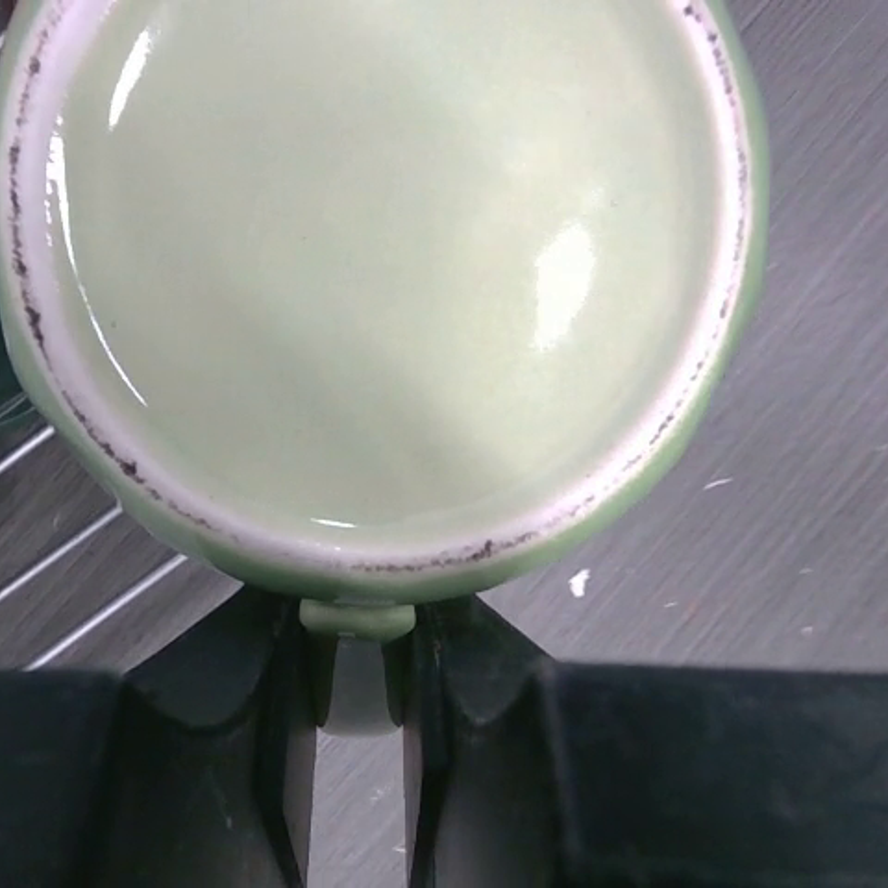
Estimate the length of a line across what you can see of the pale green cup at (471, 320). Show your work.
Physical size ~ 7.1 cm
Edge pixels: (4, 320), (742, 320)
Size in the image = 742 - 4 = 738 px
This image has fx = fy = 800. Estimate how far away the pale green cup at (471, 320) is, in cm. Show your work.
Depth = focal length * physical size / size in the image = 800 * 7.1 / 738 = 7.7 cm
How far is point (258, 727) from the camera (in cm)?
6.6
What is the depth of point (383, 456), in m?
0.078
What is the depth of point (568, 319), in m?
0.078
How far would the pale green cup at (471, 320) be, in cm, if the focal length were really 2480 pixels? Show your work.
Depth = focal length * physical size / size in the image = 2480 * 7.1 / 738 = 23.9 cm
